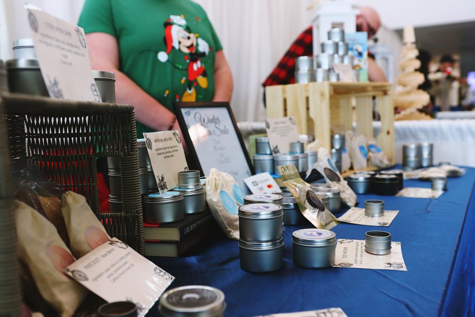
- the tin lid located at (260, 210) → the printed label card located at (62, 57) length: 41.0 cm
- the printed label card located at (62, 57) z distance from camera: 99.0 cm
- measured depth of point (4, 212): 85.5 cm
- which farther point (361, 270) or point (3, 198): point (361, 270)
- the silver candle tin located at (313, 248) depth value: 110.6 cm
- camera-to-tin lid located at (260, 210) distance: 108.5 cm
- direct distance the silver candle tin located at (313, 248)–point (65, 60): 52.2 cm
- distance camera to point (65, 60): 99.6 cm
